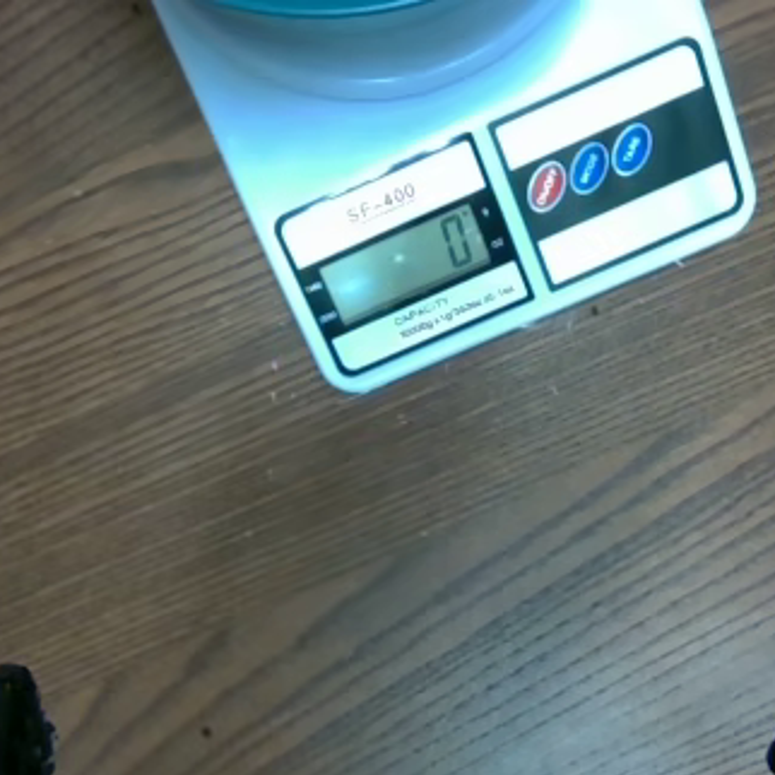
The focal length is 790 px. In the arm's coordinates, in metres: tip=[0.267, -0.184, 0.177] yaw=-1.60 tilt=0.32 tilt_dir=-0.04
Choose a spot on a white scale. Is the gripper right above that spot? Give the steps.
White scale: at (482, 145)
Where the gripper would land: (423, 458)
Offset right in the image ≈ 0.017 m
Offset up in the image ≈ 0.102 m
Image right, in the arm's axes = (cos(yaw), sin(yaw)) = (cos(-1.60), sin(-1.60)) = (-0.029, -1.000)
Image up, in the arm's axes = (-sin(yaw), cos(yaw)) = (1.000, -0.029)
Move = offset right * image right + offset up * image up = 0.017 * (-0.029, -1.000) + 0.102 * (1.000, -0.029) = (0.102, -0.020) m
New position = tip + move = (0.267, -0.184) + (0.102, -0.020) = (0.369, -0.204) m
Distance to move = sqrt(0.102^2 + (-0.020)^2) = 0.104 m
Lined up (within 0.02 m)? 0.104 >= 0.02, so no
